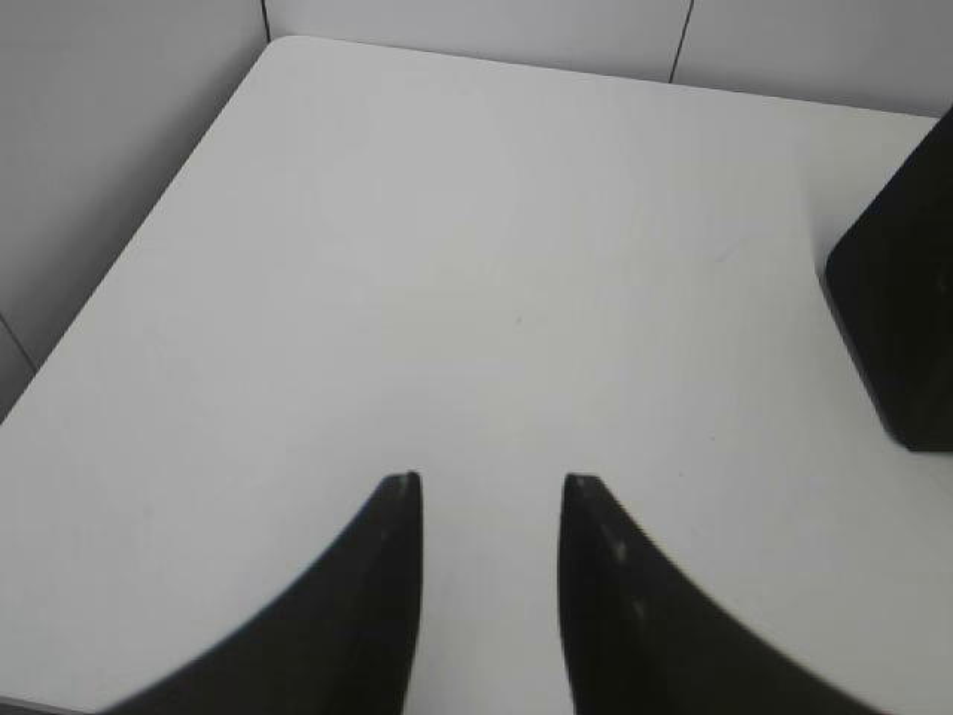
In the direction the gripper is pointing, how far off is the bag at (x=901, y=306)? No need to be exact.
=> 11 in
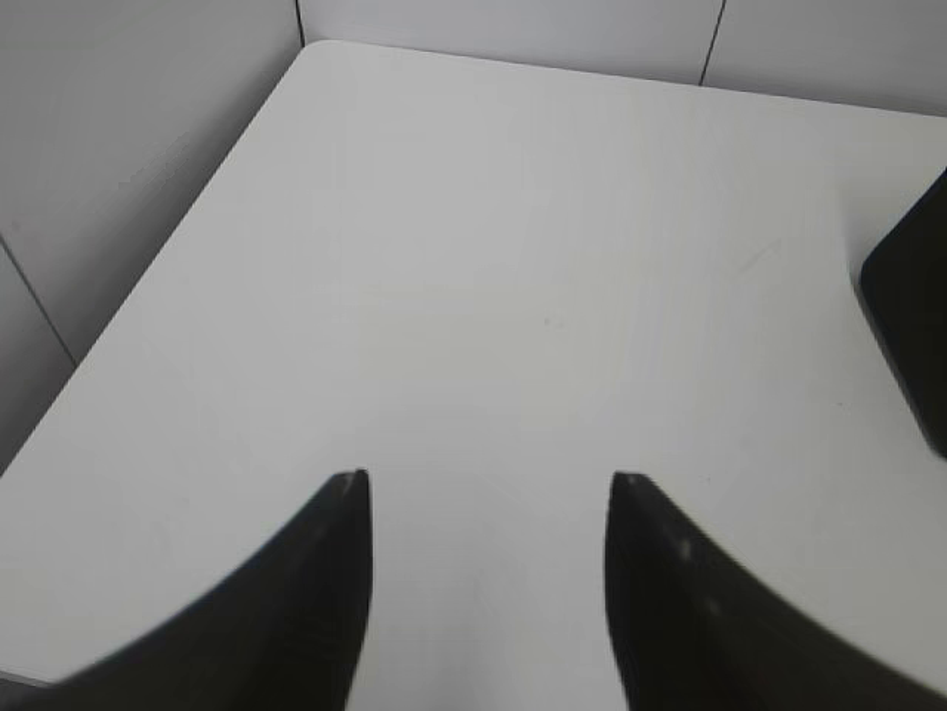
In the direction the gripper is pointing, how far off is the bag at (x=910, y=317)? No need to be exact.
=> 12 in
